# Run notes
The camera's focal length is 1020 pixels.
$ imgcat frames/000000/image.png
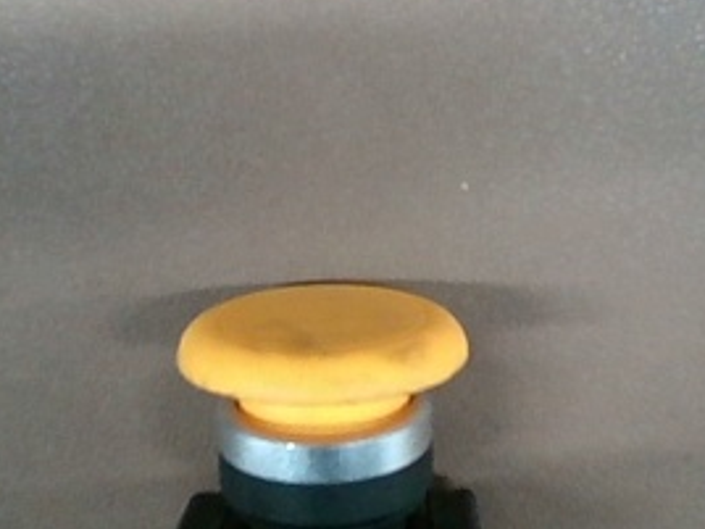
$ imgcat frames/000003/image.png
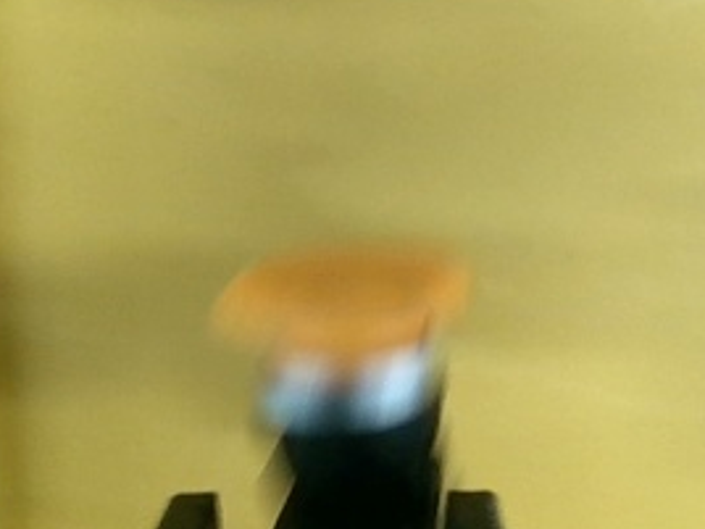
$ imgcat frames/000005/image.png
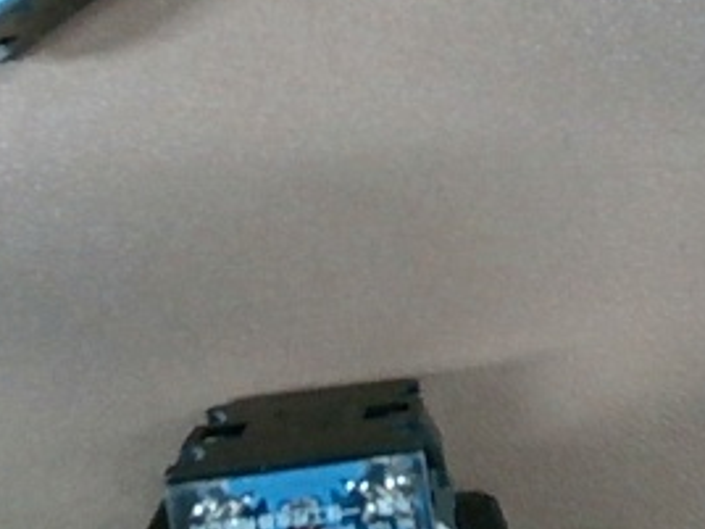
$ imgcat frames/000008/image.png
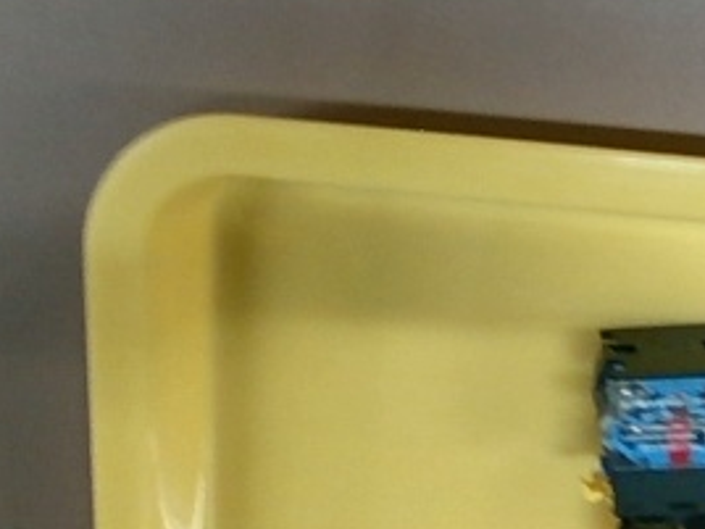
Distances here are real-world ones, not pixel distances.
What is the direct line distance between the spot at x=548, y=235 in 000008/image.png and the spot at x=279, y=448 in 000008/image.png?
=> 10 centimeters
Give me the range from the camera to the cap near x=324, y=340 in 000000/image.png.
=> That's 14 centimeters.
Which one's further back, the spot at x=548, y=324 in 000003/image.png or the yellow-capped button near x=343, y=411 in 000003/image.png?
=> The spot at x=548, y=324 in 000003/image.png is the more distant one.
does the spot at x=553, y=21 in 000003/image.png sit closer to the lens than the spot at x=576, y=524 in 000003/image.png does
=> yes
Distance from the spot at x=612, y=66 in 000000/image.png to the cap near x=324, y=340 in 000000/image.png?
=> Roughly 6 centimeters.
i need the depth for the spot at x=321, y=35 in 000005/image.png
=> About 15 centimeters.
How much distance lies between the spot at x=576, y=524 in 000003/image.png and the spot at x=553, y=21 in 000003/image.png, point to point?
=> Looks like 14 centimeters.
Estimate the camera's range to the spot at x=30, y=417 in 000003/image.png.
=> Somewhere near 30 centimeters.
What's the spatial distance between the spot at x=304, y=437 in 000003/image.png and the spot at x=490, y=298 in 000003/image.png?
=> They're about 11 centimeters apart.
